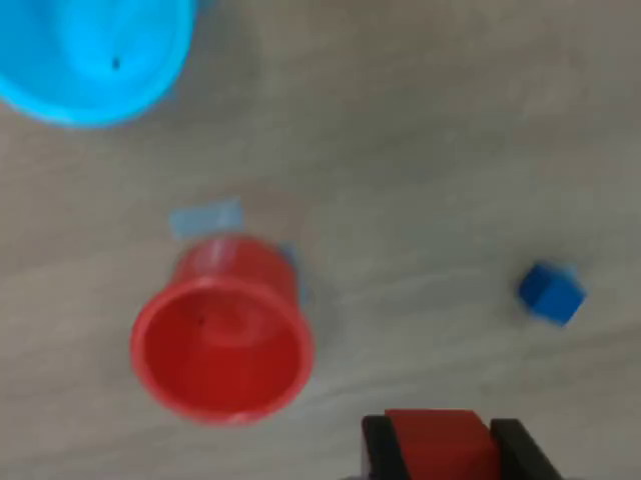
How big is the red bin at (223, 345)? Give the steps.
True size ~ 10.5 cm
Edge pixels: (175, 410), (289, 262)
Apparent size = sqrt((289 - 175)**2 + (410 - 262)**2) = 187 px
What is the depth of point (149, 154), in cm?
34.8
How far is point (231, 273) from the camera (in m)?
0.312
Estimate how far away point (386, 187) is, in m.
0.360
